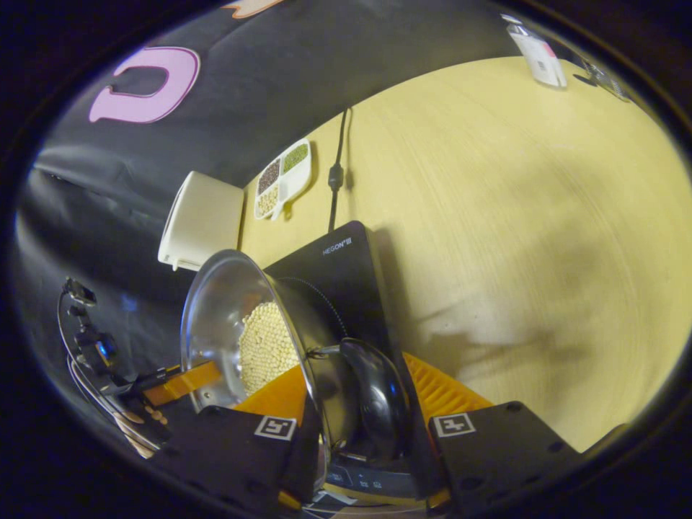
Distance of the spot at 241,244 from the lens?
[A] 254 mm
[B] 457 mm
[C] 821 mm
B

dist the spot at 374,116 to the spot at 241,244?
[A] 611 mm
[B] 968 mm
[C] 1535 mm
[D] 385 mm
D

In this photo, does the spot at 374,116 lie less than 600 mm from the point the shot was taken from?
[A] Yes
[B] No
A

